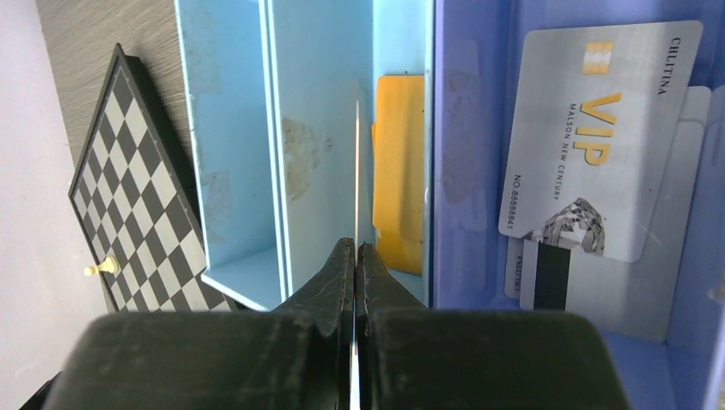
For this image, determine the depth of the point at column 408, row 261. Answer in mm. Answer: about 207 mm
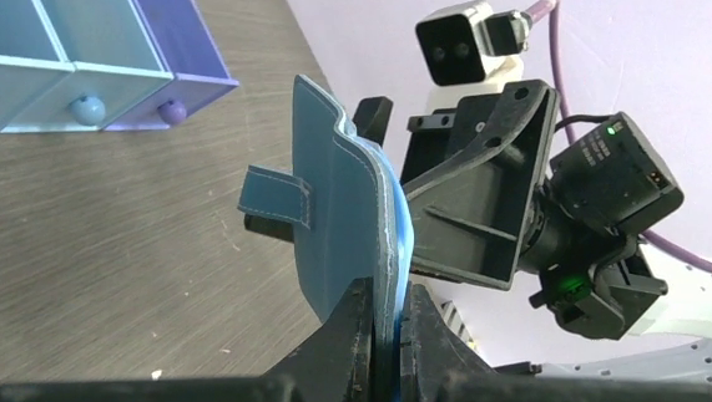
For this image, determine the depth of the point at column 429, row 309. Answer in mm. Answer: about 117 mm
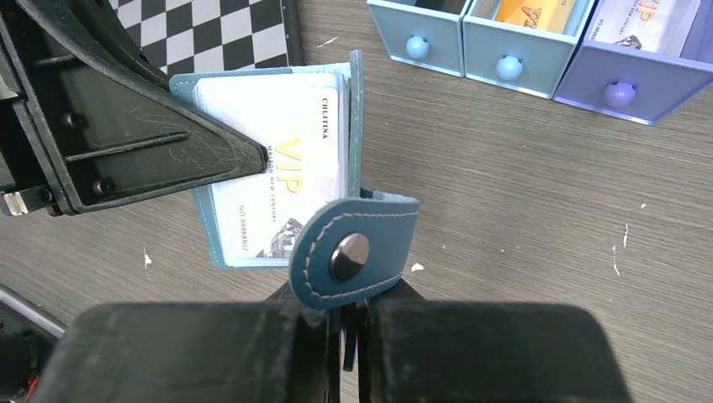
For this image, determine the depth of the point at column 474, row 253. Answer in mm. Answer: about 288 mm
